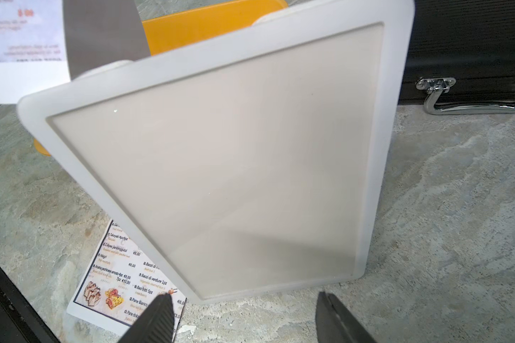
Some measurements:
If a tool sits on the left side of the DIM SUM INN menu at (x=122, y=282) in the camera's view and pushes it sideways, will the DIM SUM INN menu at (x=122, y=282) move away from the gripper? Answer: no
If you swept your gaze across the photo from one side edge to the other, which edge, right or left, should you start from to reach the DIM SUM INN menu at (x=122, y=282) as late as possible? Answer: right
